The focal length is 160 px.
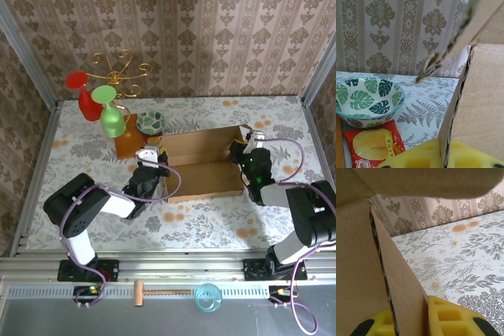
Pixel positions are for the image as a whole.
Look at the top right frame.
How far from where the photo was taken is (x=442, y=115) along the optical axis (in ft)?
1.151

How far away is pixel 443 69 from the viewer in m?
0.525

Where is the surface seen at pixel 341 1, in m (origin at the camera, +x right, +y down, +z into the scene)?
(-0.180, -0.188, 0.397)

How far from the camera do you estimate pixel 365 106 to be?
1.075 feet

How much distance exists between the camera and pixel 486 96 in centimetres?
8.3

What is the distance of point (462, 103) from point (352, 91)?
283 mm

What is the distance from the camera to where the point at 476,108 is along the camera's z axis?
0.085m

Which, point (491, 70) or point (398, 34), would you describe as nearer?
point (491, 70)

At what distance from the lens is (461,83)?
71 millimetres

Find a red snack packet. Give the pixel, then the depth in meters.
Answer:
(374,147), 0.234 meters

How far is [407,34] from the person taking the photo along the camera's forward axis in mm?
454

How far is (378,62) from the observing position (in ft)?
1.576

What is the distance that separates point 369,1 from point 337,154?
0.342 metres

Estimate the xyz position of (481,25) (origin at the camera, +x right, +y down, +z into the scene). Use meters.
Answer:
(0.024, -0.023, 0.061)

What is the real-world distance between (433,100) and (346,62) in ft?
0.861

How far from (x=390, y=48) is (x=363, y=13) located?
10.5 cm

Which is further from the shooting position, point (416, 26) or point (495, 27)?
point (416, 26)

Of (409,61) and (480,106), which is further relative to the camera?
(409,61)
